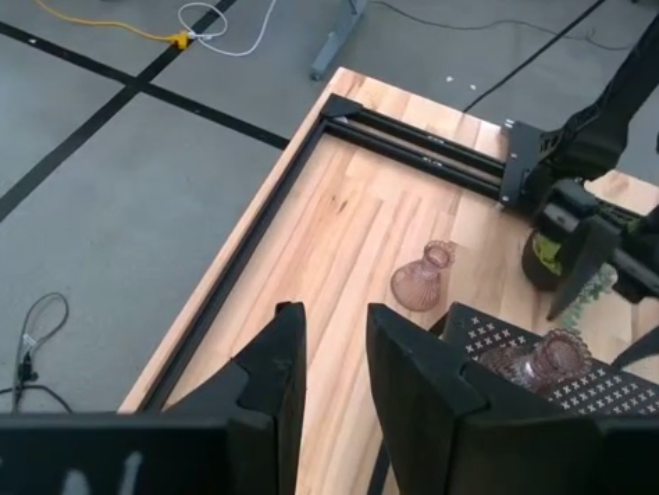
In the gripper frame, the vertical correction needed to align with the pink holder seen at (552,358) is 14 cm down.
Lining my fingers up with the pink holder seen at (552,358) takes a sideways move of 18 cm to the right.
